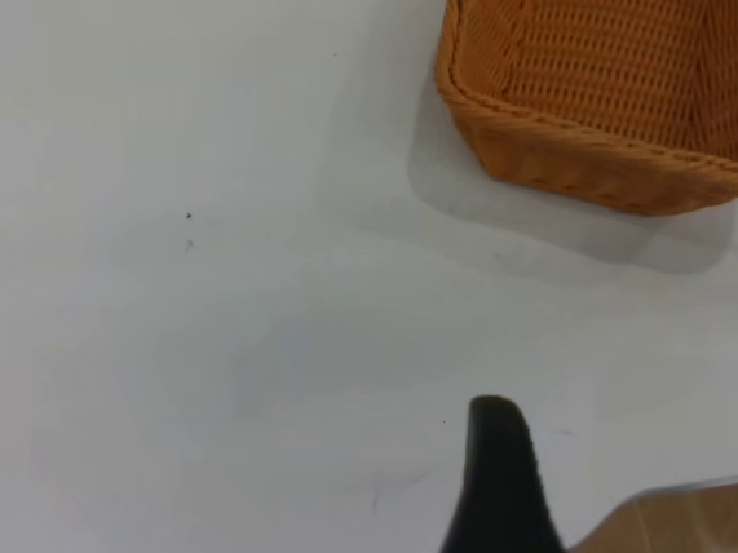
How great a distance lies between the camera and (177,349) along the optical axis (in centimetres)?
45.0

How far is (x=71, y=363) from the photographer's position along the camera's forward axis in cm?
44.6

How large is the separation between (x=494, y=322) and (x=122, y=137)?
0.883ft

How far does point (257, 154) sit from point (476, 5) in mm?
164

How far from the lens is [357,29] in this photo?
566 millimetres

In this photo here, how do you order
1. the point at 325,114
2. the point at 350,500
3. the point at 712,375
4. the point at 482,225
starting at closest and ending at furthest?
the point at 350,500
the point at 712,375
the point at 482,225
the point at 325,114

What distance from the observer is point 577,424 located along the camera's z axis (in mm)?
429

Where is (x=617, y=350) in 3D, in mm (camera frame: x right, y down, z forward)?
(140, 42, 449)

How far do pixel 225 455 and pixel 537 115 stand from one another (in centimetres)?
24.2

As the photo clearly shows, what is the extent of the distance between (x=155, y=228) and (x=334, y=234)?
0.360ft

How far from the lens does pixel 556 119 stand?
1.343ft

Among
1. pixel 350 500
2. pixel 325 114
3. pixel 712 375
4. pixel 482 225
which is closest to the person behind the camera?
pixel 350 500

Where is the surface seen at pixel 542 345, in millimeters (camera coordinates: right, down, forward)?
(98, 39, 450)

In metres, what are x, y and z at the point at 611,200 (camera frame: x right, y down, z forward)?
(0.145, -0.045, 0.475)

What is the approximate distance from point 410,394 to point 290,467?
0.247ft

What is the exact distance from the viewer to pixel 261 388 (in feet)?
1.439

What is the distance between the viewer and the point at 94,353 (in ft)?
1.474

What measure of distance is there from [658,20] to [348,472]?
14.72 inches

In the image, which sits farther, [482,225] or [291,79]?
[291,79]

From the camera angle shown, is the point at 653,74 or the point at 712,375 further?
the point at 653,74

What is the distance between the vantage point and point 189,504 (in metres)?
0.410

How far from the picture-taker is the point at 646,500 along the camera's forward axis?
0.414 meters

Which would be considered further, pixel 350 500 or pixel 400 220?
pixel 400 220
